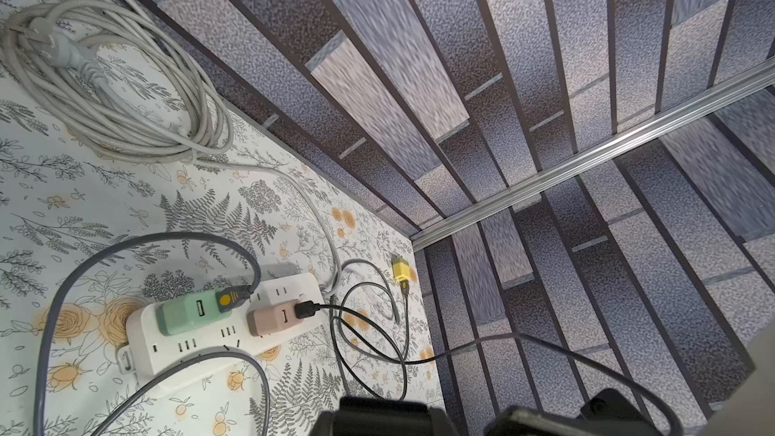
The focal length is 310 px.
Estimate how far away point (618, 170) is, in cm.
72.8
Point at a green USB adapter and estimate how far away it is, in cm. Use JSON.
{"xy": [190, 313], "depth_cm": 25.1}
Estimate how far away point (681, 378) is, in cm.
56.0
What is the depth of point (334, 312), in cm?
51.3
